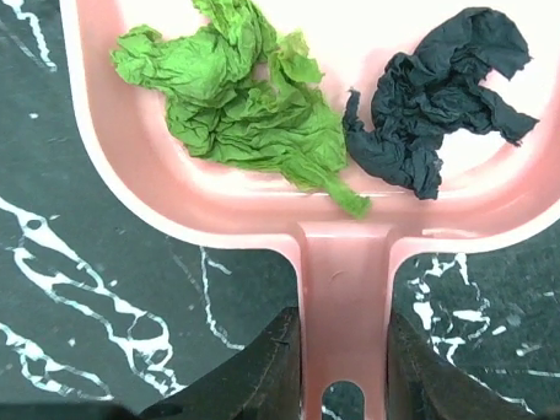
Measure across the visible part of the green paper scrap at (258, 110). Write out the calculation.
Actual size ≈ 4.4 cm
Edges: (205, 159), (315, 60)
Size in pixels = sqrt((315 - 205)^2 + (159 - 60)^2) = 148 px
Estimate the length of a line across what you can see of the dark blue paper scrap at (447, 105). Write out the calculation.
Actual size ≈ 5.5 cm
Edges: (359, 164), (529, 51)
Size in pixels = sqrt((529 - 359)^2 + (164 - 51)^2) = 204 px
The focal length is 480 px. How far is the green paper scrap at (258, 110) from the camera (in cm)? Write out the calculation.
Depth = focal length * actual size / size in pixels = 480 * 4.4 / 148 = 14.3 cm
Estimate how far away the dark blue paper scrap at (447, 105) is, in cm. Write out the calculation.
Depth = focal length * actual size / size in pixels = 480 * 5.5 / 204 = 12.9 cm
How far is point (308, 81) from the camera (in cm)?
14.0
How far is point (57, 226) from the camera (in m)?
0.192
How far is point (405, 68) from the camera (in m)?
0.136
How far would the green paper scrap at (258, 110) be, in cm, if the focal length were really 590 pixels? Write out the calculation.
Depth = focal length * actual size / size in pixels = 590 * 4.4 / 148 = 17.5 cm
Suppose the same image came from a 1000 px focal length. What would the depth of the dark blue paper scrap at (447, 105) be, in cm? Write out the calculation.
Depth = focal length * actual size / size in pixels = 1000 * 5.5 / 204 = 27.0 cm
